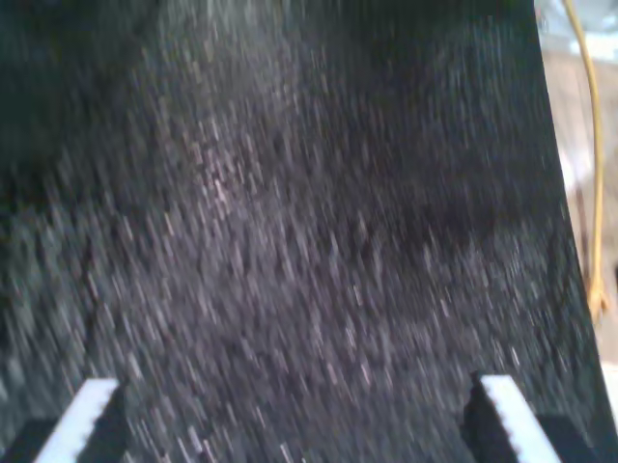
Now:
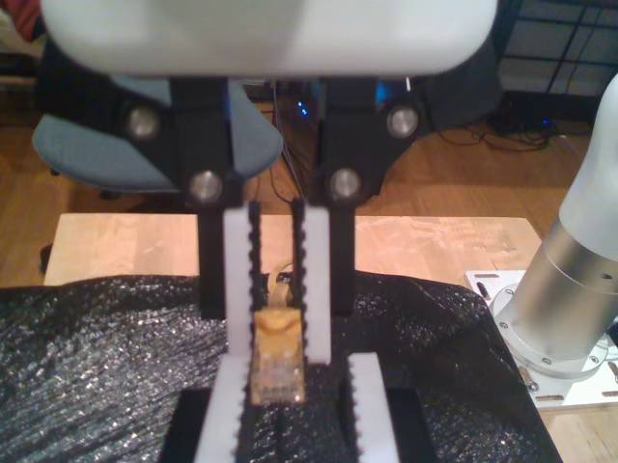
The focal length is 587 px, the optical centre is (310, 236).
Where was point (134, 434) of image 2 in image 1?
out of view
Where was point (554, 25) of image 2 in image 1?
out of view
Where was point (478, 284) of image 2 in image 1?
out of view
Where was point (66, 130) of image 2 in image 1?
out of view
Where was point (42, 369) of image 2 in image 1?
out of view
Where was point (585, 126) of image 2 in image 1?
out of view
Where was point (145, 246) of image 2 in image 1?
out of view
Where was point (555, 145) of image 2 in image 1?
out of view
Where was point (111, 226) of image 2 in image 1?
out of view
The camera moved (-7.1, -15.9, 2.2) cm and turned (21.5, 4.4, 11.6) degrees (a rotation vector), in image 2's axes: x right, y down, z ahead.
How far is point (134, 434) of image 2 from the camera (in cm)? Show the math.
Match in image 1: out of view, so can't triangulate
Depth ≈ 42.2 cm
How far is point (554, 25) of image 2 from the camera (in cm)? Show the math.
Match in image 1: out of view, so can't triangulate
Depth ≈ 256.1 cm
